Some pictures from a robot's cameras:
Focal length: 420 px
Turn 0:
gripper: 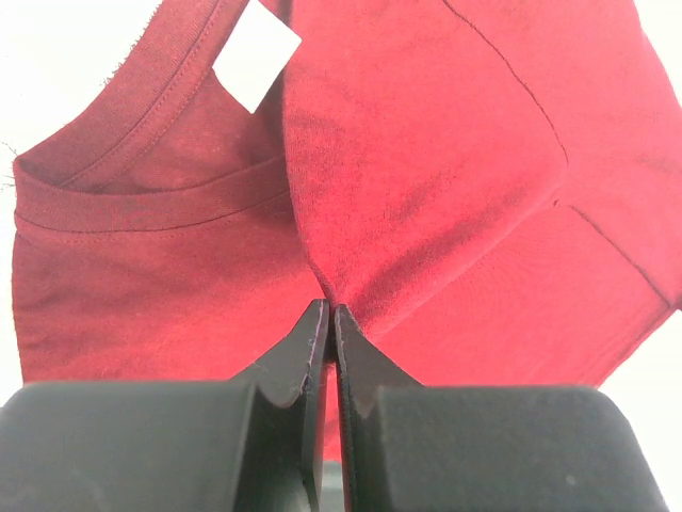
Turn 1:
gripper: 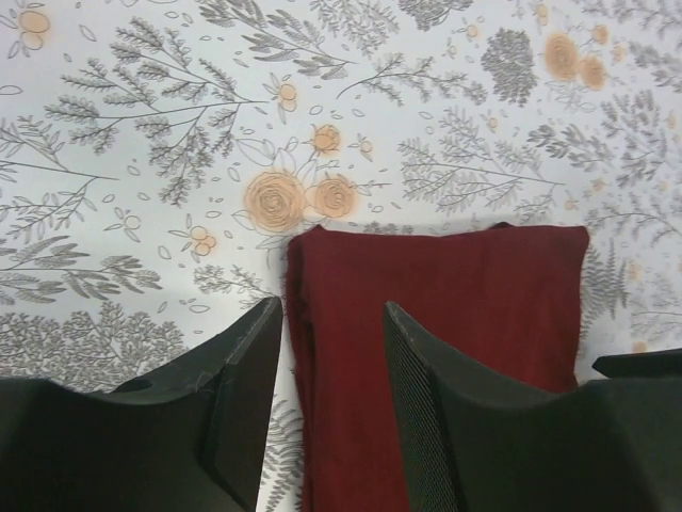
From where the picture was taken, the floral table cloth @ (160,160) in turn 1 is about 24 cm away.
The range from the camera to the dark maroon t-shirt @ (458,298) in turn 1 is 29 cm.
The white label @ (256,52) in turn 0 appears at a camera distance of 16 cm.
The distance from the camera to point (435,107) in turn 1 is 31 cm.
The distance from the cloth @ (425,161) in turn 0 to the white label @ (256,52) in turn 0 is 11 cm.
